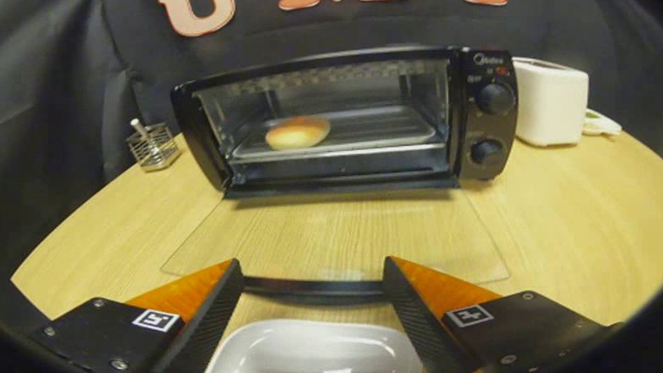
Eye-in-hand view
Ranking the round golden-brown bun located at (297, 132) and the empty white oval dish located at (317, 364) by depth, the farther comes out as the round golden-brown bun.
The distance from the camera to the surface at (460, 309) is 8 centimeters.
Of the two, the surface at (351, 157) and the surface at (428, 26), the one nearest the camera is the surface at (351, 157).
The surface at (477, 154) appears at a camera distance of 26 centimeters.
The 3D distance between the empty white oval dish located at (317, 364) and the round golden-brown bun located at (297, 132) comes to 30 centimeters.
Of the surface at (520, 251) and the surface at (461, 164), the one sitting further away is the surface at (461, 164).
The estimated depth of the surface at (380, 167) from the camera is 33 centimeters.
